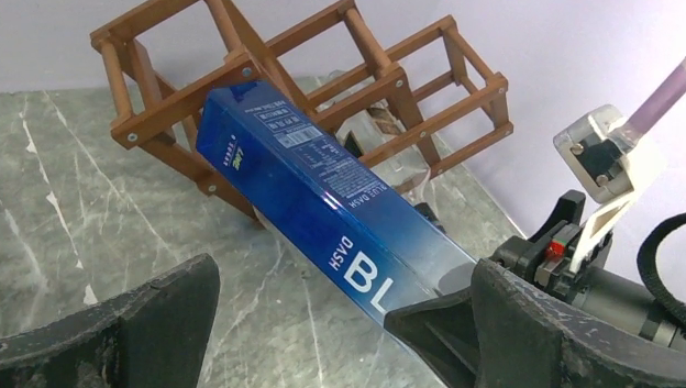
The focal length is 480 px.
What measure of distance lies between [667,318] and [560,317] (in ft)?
0.567

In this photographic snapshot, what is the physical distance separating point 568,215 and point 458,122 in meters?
0.627

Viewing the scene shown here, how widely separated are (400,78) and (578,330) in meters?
0.397

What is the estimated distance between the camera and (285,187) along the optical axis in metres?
0.333

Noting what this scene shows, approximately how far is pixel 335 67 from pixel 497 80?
37.6 cm

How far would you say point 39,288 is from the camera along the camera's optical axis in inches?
16.88

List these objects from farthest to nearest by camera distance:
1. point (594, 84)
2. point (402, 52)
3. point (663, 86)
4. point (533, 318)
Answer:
point (594, 84)
point (402, 52)
point (663, 86)
point (533, 318)

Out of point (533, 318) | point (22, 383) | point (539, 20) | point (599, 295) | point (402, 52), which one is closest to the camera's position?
point (22, 383)

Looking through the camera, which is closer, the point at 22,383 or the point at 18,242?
the point at 22,383

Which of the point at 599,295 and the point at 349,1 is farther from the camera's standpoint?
the point at 349,1

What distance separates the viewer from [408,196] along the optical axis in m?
0.571

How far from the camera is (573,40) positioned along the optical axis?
69.4cm

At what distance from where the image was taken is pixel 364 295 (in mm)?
318

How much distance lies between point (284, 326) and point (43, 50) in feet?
1.353

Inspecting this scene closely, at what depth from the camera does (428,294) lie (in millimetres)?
289

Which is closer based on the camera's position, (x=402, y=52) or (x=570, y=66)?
(x=402, y=52)

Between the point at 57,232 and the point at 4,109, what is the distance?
0.586 ft

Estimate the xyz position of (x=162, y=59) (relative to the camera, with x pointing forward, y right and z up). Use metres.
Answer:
(0.645, -0.240, 0.178)

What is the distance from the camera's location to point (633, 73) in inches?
25.12

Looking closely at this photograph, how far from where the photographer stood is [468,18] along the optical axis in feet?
2.695

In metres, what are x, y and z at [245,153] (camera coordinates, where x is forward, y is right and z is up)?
(0.347, -0.070, 0.029)

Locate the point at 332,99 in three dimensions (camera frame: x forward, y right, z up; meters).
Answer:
(0.632, -0.013, 0.124)

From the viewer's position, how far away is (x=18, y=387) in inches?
2.42
